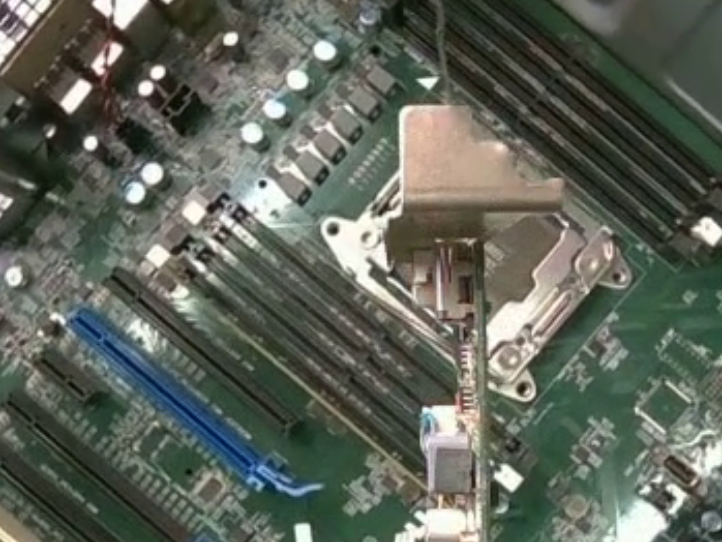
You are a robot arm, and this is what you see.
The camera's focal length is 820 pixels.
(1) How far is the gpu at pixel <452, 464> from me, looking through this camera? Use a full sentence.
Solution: The range from the camera to the gpu at pixel <452, 464> is 146 mm.
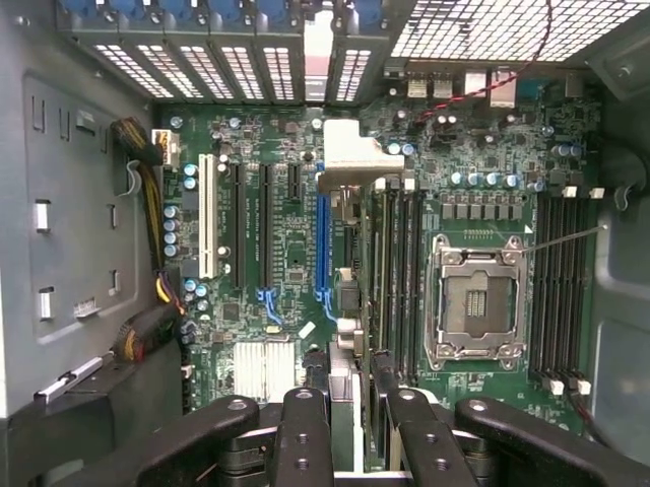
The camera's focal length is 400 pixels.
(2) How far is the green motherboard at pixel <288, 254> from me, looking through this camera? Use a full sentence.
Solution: The range from the camera to the green motherboard at pixel <288, 254> is 290 mm.
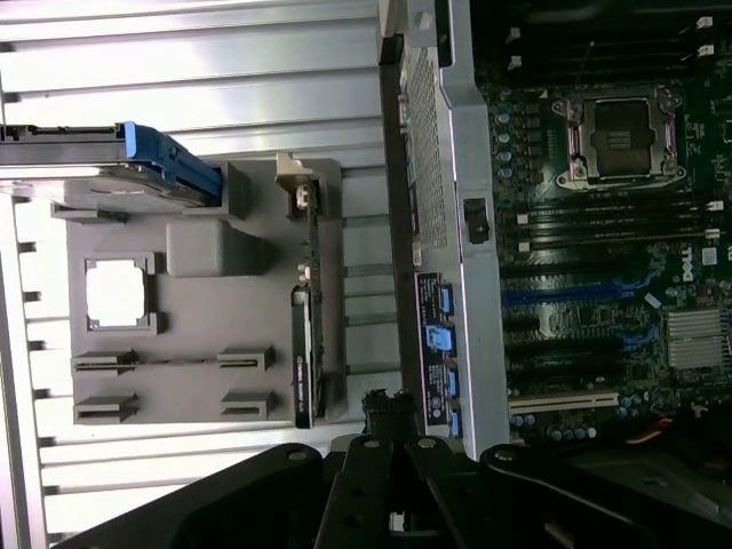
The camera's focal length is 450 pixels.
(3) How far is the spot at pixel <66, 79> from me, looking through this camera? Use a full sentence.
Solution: The range from the camera to the spot at pixel <66, 79> is 356 mm.
